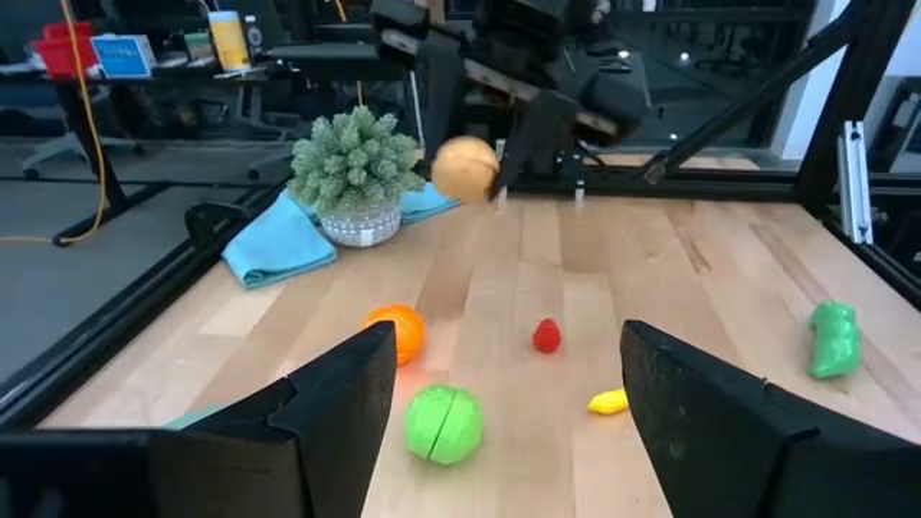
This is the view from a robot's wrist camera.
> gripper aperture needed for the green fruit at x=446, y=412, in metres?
About 0.049 m
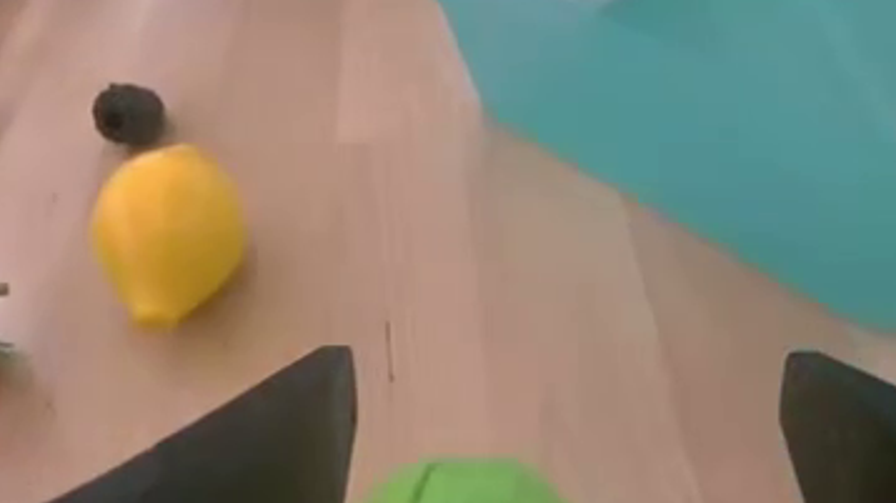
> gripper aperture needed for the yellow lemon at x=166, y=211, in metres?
About 0.042 m
